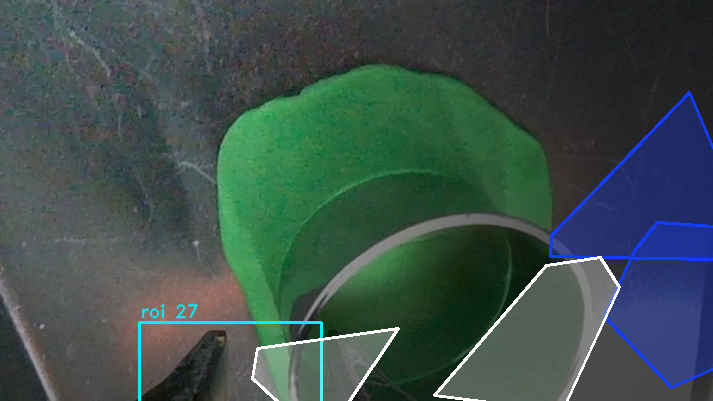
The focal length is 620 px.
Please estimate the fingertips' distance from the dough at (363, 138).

Roughly 2.1 in.

